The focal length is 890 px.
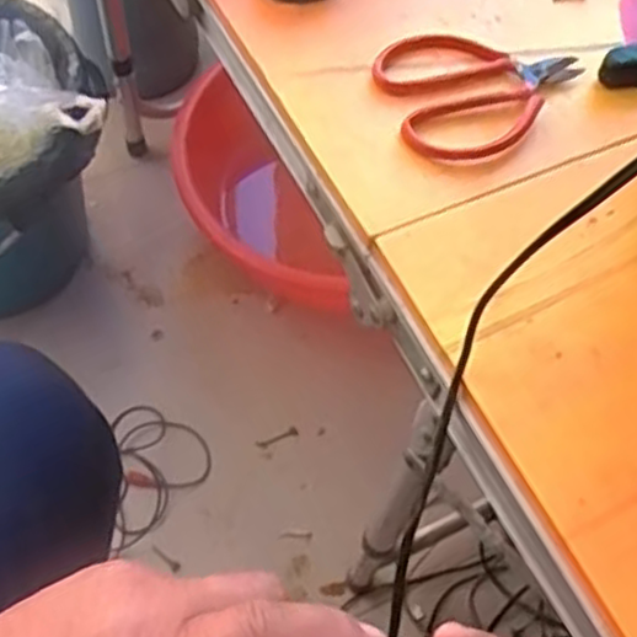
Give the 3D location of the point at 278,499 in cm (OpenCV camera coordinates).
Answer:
(-4.1, 18.4, 90.1)

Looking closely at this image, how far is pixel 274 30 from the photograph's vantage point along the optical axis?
47.2 cm

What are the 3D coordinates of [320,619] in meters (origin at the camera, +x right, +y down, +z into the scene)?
(0.000, 0.098, 0.290)

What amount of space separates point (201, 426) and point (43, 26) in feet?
1.422

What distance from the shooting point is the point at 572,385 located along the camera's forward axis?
372 millimetres

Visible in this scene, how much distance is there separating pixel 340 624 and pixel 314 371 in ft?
2.178

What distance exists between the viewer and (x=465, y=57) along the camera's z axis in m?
0.453

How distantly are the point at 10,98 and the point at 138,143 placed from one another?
29.1 cm

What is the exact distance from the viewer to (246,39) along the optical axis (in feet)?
1.531

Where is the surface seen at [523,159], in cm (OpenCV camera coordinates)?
(9.7, -7.6, 42.6)

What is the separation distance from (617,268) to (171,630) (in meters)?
0.249

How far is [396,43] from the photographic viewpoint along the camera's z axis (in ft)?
1.499

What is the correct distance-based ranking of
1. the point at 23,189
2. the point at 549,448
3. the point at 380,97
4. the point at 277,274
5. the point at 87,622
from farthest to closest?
the point at 277,274 > the point at 23,189 > the point at 380,97 > the point at 549,448 > the point at 87,622

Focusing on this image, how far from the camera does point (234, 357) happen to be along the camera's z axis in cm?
97.0

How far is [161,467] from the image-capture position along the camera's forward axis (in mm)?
898

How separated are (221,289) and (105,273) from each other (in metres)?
0.137

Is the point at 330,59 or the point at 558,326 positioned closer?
the point at 558,326

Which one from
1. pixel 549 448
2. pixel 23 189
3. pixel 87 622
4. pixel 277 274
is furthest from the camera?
pixel 277 274

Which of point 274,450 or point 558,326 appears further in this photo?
point 274,450

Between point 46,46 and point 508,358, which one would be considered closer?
point 508,358

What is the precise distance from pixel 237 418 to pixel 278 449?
0.180 feet

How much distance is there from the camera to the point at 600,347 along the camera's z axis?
1.251 ft

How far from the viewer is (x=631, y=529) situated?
1.125 ft
